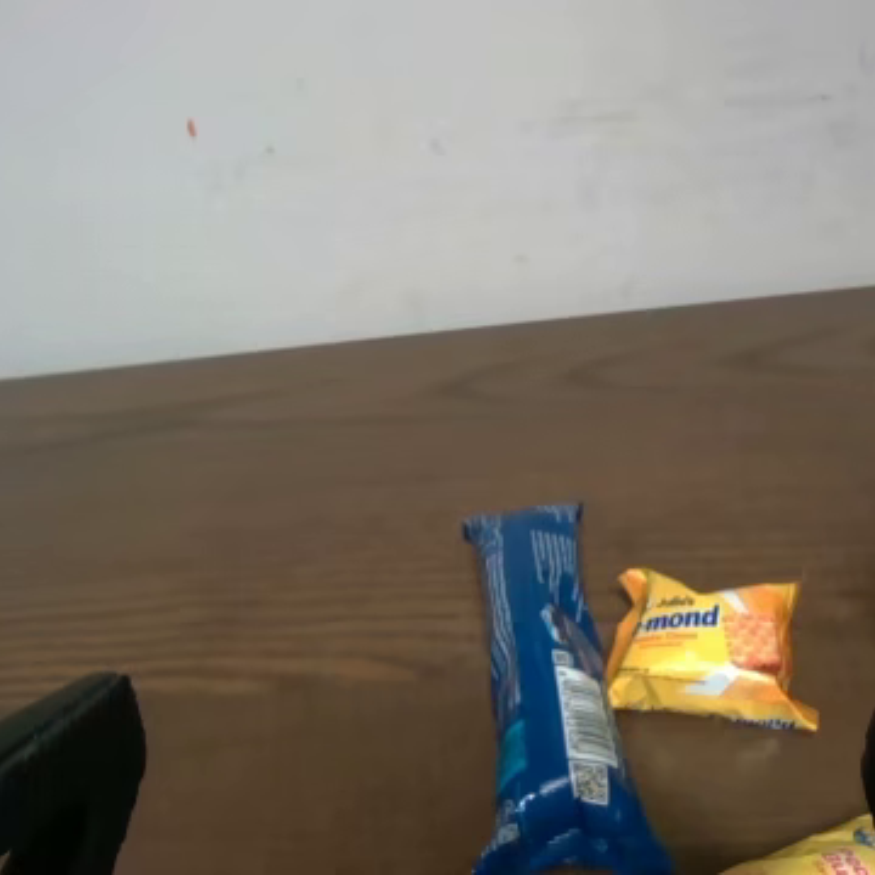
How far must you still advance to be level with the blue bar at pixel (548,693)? about 12.1 cm
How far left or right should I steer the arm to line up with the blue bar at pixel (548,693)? right: 1.7 cm
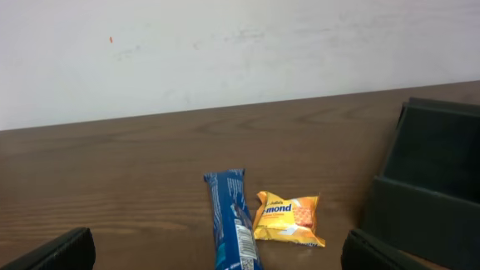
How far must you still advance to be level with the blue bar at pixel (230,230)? about 12.7 cm
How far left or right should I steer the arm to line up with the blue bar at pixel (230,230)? right: 1.5 cm
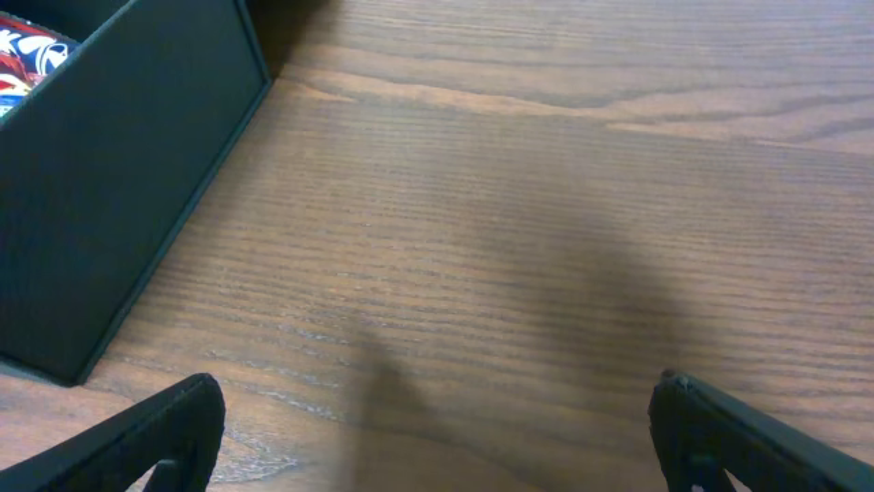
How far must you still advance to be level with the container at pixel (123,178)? about 8.8 cm
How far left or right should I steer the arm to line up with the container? left: 11.7 cm
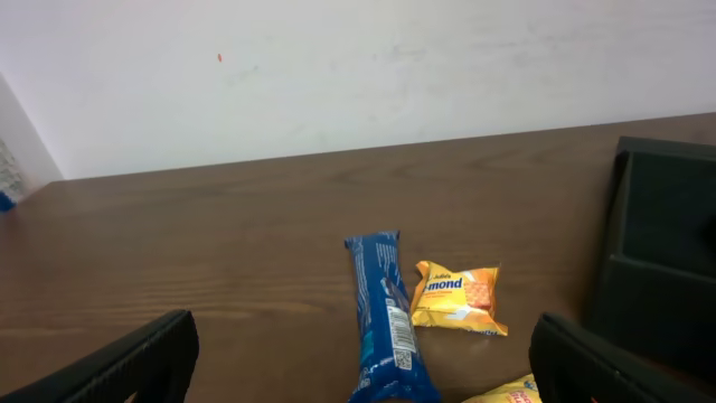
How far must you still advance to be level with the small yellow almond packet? about 14.6 cm
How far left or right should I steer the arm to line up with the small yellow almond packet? right: 7.4 cm
